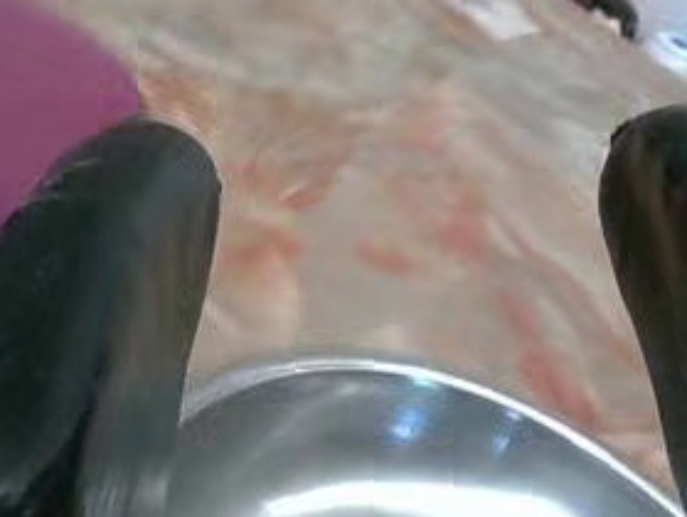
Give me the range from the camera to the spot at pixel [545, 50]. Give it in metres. Roughly 0.690 metres
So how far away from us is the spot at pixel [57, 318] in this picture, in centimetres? Roughly 6.2 centimetres
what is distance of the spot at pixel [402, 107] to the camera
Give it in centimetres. Roughly 47.2 centimetres
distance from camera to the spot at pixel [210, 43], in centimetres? Roughly 42.5 centimetres
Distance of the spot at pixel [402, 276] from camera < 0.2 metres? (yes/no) No
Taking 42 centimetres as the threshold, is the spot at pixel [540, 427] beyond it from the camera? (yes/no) No
